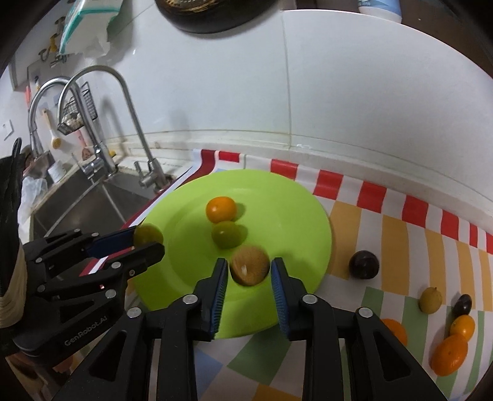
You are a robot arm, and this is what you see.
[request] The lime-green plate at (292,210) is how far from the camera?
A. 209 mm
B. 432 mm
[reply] A.
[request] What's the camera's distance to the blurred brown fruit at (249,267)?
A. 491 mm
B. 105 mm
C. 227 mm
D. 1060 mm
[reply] B.
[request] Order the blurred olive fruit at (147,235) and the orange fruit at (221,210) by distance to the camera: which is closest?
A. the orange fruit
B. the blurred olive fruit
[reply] B.
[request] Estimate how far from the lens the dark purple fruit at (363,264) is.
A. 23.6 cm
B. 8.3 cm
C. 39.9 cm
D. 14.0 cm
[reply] D.
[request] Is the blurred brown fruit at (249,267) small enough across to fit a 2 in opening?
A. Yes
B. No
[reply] A.
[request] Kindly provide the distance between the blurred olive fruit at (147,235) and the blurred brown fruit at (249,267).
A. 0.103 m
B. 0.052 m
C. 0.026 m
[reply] A.
